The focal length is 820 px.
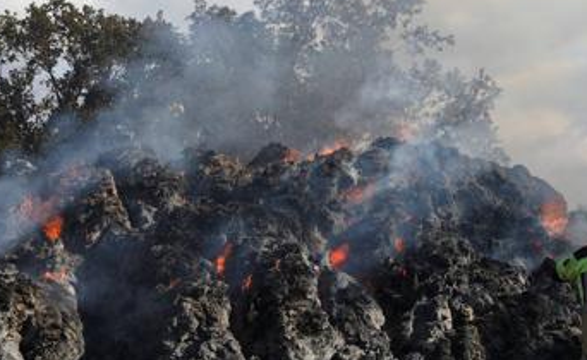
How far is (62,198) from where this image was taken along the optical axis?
780 inches

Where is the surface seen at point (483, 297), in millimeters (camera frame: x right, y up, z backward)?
(3457, -2143, -14743)

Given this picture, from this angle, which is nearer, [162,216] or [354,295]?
[354,295]

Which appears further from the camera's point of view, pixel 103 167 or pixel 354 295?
pixel 103 167

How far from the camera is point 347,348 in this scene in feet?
44.5

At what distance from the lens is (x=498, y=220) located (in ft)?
66.8

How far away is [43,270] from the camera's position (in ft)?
54.6

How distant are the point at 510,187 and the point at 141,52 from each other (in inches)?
589

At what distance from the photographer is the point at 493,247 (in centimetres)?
1976

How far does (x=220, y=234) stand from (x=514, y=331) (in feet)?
21.9

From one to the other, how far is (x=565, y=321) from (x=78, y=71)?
21406mm

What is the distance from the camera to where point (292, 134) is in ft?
125

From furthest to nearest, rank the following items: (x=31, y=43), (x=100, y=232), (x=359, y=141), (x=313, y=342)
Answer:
(x=359, y=141), (x=31, y=43), (x=100, y=232), (x=313, y=342)

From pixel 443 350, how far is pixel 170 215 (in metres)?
7.29

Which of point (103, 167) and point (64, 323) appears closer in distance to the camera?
point (64, 323)

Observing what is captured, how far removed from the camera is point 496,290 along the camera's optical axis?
1523 centimetres

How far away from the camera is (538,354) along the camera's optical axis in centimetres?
1187

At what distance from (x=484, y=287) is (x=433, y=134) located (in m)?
22.9

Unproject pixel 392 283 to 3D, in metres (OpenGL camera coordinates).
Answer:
(1.95, -2.05, -16.02)

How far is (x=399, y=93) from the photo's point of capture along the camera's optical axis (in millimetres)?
39519

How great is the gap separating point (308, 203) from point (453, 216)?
3618mm

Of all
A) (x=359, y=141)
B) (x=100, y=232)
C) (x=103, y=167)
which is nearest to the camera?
(x=100, y=232)

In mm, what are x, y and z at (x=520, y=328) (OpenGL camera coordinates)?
(3658, -2388, -12979)
